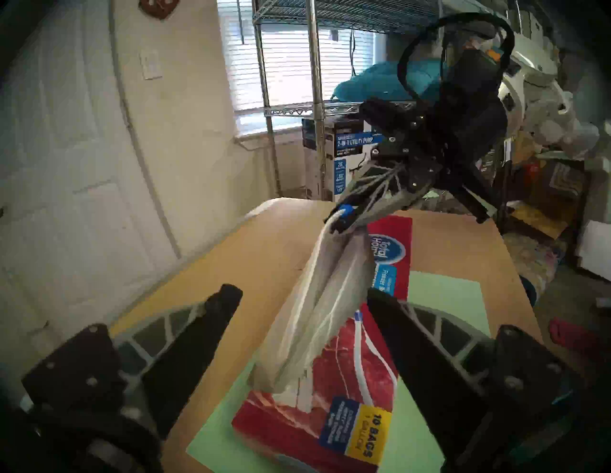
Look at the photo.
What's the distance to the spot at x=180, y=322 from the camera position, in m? 0.078 meters
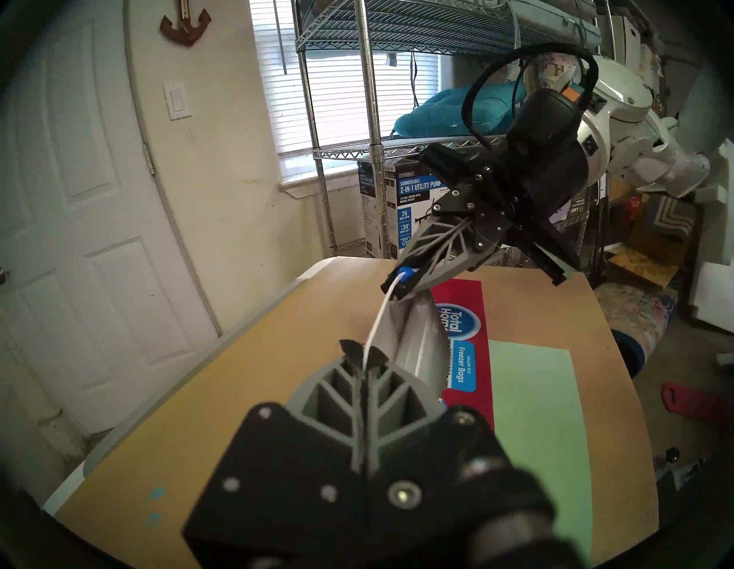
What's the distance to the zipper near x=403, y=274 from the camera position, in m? 0.192 meters
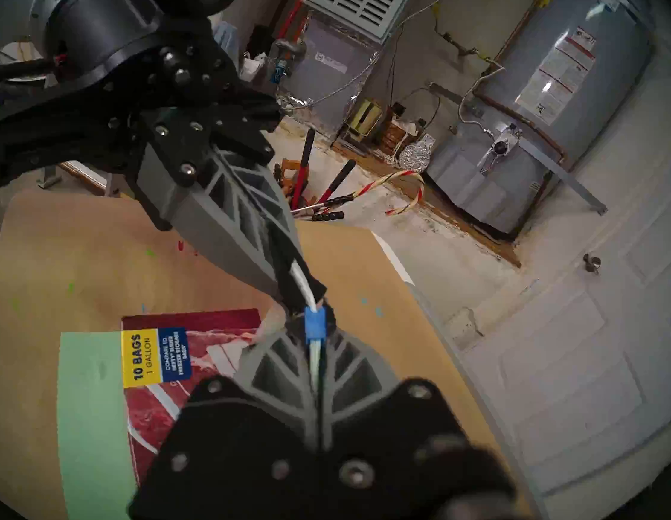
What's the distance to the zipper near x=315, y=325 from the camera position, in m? 0.113 meters
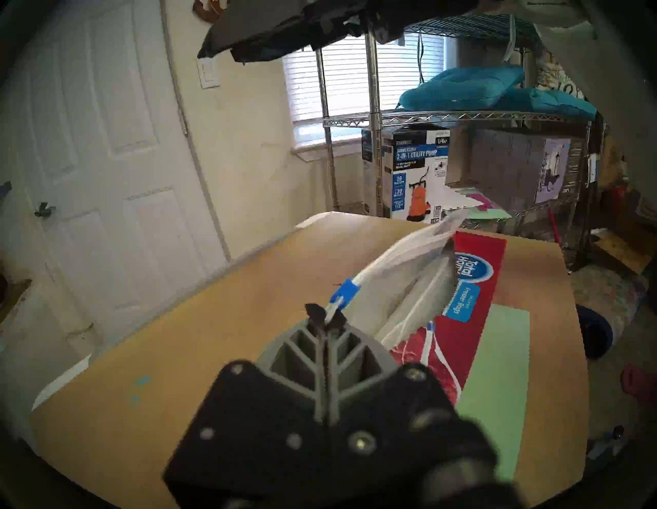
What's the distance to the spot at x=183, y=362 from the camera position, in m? 0.240 meters
